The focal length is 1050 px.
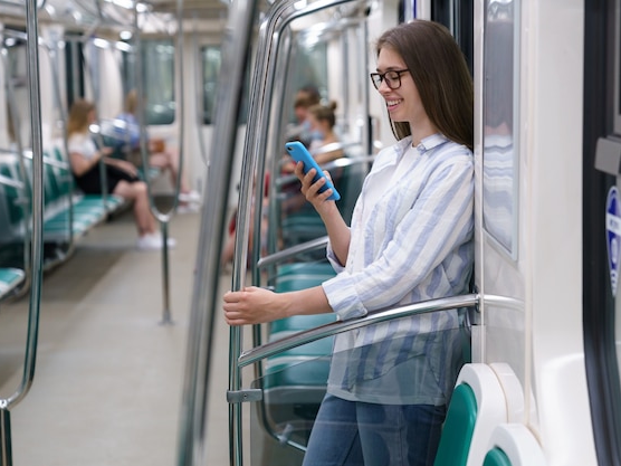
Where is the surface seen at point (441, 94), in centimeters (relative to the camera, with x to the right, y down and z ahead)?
(27, -29, 220)

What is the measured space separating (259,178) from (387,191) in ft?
3.56

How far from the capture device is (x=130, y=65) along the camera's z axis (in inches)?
484

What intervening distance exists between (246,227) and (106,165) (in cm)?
821

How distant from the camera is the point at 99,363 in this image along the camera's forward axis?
5566mm

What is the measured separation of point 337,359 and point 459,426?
1.07ft

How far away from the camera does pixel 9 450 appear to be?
2.91 metres

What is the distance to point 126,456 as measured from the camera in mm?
4152

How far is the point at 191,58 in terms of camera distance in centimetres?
1270

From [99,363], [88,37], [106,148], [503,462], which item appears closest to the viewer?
[503,462]

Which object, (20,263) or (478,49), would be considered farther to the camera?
(20,263)

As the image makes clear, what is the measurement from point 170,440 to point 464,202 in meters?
2.53

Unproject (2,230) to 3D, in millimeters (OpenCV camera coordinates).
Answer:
(-2010, -15, 6891)

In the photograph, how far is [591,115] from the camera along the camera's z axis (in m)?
1.70

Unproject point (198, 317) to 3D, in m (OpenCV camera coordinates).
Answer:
(-0.11, 0.08, 1.04)

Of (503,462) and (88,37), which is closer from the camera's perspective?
(503,462)

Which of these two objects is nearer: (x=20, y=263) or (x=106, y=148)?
(x=20, y=263)

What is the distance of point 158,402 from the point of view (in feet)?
16.0

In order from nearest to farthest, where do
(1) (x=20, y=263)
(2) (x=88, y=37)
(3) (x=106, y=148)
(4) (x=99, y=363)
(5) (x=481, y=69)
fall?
(5) (x=481, y=69), (4) (x=99, y=363), (1) (x=20, y=263), (2) (x=88, y=37), (3) (x=106, y=148)

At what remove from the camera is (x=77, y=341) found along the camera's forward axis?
6031 millimetres

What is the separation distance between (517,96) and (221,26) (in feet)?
32.9

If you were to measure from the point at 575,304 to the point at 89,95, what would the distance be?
1010 centimetres

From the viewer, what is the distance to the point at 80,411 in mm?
4746
